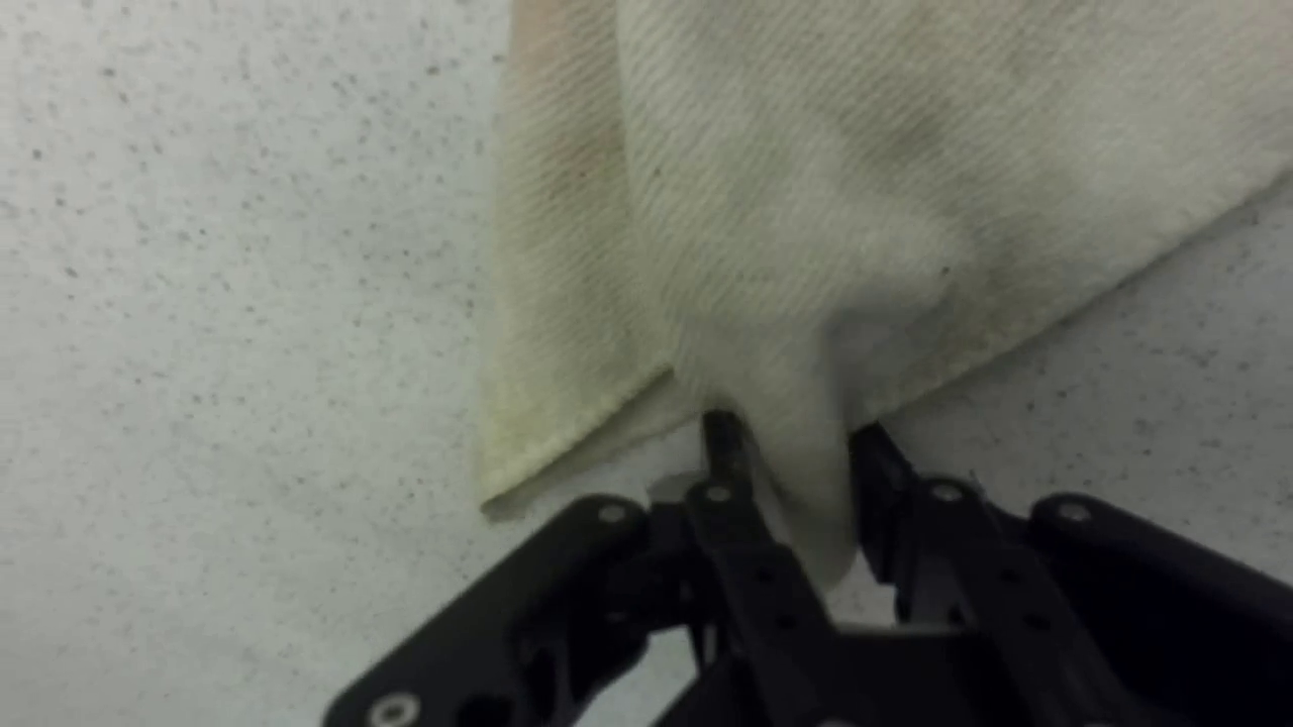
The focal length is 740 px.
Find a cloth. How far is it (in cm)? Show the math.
Location: (832, 188)
Endpoints: (489, 264), (1147, 264)
Size in pixels = 1147 - 489 = 658 px
Physical size ~ 12.1 cm
Distance from the camera = focal length * physical size / size in pixels = 740 * 12.1 / 658 = 13.6 cm
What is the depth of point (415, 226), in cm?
15.9
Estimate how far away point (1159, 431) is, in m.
0.162
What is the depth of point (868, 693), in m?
0.082
